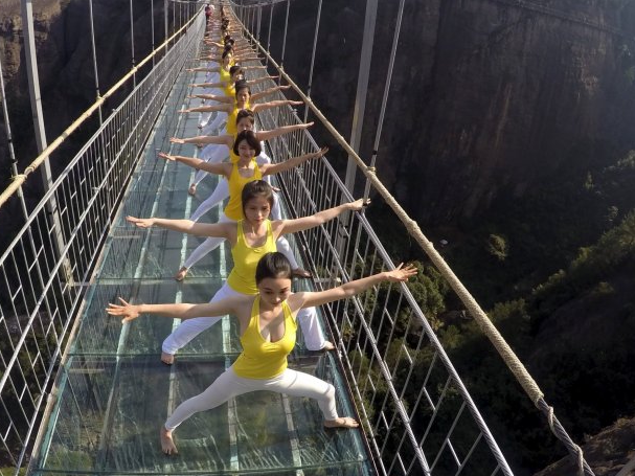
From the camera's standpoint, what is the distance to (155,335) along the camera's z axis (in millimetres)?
3467

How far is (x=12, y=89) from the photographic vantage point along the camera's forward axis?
28108 millimetres

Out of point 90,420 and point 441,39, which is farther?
point 441,39

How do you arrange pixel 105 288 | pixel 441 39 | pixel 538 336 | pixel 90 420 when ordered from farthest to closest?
pixel 441 39, pixel 538 336, pixel 105 288, pixel 90 420

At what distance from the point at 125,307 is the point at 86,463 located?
2.75ft

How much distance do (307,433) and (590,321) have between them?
1910cm

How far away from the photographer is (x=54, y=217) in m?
3.21

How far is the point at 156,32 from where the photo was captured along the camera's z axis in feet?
97.0

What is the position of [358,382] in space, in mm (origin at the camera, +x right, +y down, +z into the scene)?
(242, 880, 3358)

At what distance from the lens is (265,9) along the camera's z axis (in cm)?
3461

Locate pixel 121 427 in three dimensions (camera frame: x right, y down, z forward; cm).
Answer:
(-102, 98, 275)

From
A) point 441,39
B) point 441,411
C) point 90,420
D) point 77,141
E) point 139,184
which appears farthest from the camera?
point 441,39

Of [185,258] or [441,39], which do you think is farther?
[441,39]

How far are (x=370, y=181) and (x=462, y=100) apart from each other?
3139cm

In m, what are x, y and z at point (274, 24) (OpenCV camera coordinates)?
(-2.63, -12.82, 32.82)

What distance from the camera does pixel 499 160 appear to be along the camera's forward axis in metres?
34.0

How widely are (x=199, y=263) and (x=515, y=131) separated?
32.5 metres

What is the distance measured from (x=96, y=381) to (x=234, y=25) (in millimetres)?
14667

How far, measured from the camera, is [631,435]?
1175cm

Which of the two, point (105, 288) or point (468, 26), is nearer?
point (105, 288)

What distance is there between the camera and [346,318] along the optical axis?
3.52 m

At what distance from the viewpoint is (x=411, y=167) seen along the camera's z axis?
3311 cm

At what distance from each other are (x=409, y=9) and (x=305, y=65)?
6.91 m
